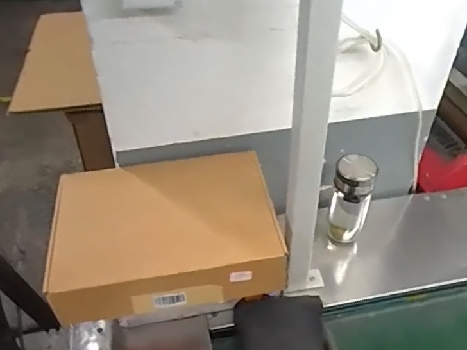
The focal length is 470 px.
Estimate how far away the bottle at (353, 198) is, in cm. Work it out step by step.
Edge pixels: (359, 154), (344, 243)
Real size ≈ 18.1 cm
Size in pixels = √((359 - 344)² + (243 - 154)²) = 90 px
Depth = focal length × real size / size in pixels = 470 × 18.1 / 90 = 94.5 cm
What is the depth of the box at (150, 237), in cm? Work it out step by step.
Edge pixels: (43, 282), (287, 249)
Real size ≈ 41.8 cm
Size in pixels = √((287 - 43)² + (282 - 249)²) = 246 px
Depth = focal length × real size / size in pixels = 470 × 41.8 / 246 = 79.9 cm
